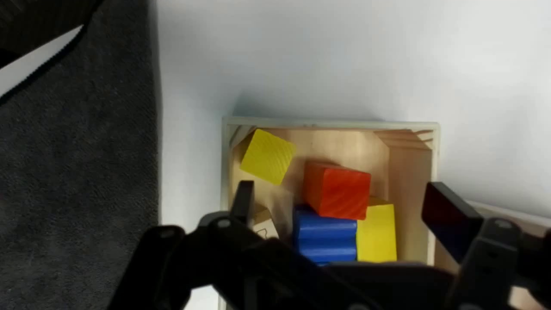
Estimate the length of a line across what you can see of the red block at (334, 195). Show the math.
Physical size ≈ 3.1 cm
Edge pixels: (331, 217), (338, 166)
Size in pixels = √((338 - 331)² + (217 - 166)²) = 51 px
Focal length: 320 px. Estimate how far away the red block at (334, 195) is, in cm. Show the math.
Depth = focal length · physical size / size in pixels = 320 · 3.1 / 51 = 19.5 cm
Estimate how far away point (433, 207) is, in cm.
15.0
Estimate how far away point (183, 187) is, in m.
0.240
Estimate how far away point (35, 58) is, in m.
0.226
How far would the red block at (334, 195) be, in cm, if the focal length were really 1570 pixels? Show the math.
Depth = focal length · physical size / size in pixels = 1570 · 3.1 / 51 = 95.4 cm
